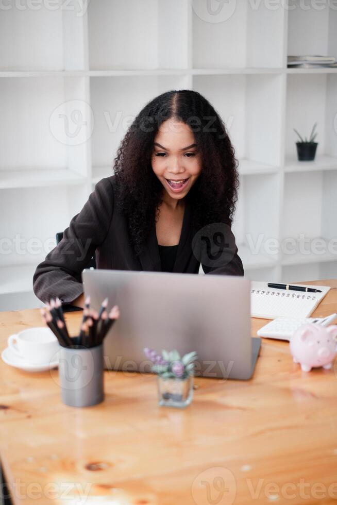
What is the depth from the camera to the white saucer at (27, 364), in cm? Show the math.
Edge pixels: (1, 354), (56, 368)
True size across the view ≈ 12.8 cm
Size in the image = √((56 - 1)² + (368 - 354)²) = 57 px
Focal length ≈ 610 px
Distance from the camera = focal length × true size / size in the image = 610 × 12.8 / 57 = 137.0 cm
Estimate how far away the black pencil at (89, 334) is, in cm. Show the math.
Edge pixels: (91, 317), (89, 347)
True size across the view ≈ 6.0 cm
Size in the image = √((91 - 89)² + (347 - 317)²) = 30 px
Distance from the camera = focal length × true size / size in the image = 610 × 6.0 / 30 = 122.0 cm
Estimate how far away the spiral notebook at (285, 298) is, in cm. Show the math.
Edge pixels: (250, 285), (329, 290)
True size across the view ≈ 23.2 cm
Size in the image = √((329 - 250)² + (290 - 285)²) = 79 px
Distance from the camera = focal length × true size / size in the image = 610 × 23.2 / 79 = 179.1 cm
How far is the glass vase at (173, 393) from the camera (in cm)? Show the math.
Edge pixels: (157, 391), (193, 391)
True size across the view ≈ 7.0 cm
Size in the image = 193 - 157 = 36 px
Distance from the camera = focal length × true size / size in the image = 610 × 7.0 / 36 = 118.6 cm
